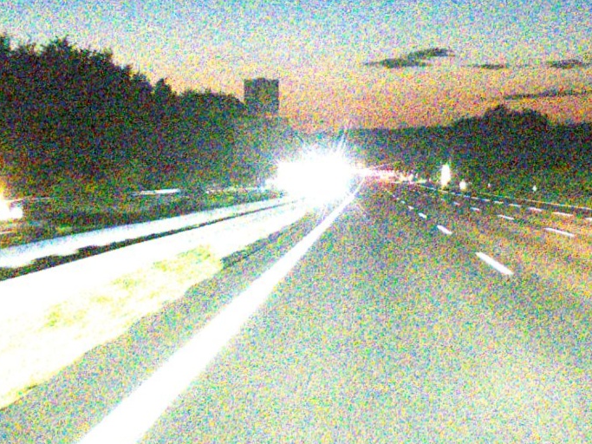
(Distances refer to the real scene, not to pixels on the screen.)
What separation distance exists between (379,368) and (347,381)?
28.1 inches

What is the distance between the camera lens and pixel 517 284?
21.1 m

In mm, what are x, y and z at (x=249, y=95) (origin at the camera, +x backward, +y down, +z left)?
(-57101, -4893, 1905)

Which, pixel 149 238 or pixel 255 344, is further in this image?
pixel 149 238

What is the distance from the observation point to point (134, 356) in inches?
479

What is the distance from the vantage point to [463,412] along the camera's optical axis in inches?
374

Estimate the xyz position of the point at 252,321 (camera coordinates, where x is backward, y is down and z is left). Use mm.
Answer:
(-15220, 1021, 464)

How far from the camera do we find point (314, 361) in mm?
11976

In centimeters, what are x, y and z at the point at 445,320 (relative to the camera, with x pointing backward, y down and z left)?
(-1555, 104, -166)

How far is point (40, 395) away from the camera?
10.1 metres

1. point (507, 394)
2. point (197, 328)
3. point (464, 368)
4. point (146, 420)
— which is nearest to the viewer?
point (146, 420)

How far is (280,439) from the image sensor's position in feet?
27.8

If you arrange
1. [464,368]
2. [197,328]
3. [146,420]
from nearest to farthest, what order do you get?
[146,420] → [464,368] → [197,328]

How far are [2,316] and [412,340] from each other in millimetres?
4287

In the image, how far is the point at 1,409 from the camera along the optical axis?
9614 mm

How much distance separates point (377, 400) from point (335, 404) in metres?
0.37

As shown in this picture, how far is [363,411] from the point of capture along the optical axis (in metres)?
9.49

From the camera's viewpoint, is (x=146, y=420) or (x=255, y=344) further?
(x=255, y=344)

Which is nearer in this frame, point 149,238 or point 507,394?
point 507,394

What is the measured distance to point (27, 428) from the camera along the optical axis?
883 centimetres

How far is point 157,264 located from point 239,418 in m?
9.91

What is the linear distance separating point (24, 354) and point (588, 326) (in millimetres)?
6642

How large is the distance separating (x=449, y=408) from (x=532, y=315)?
6.95m
